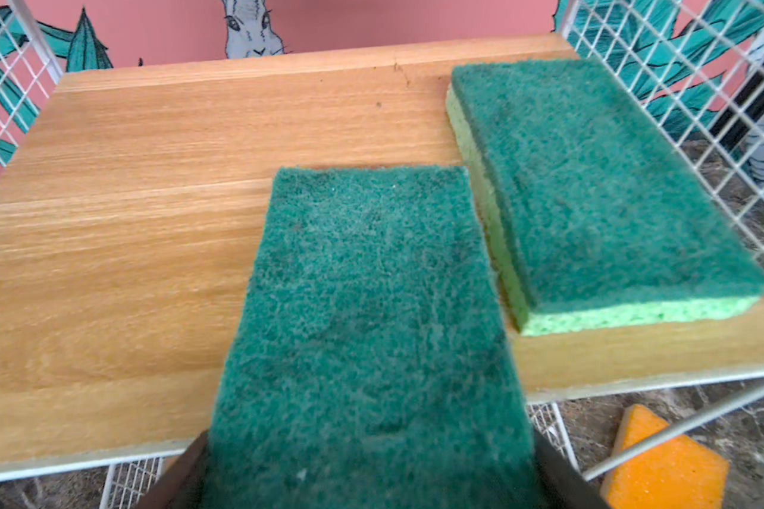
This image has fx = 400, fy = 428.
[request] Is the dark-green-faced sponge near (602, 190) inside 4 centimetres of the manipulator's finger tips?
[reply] No.
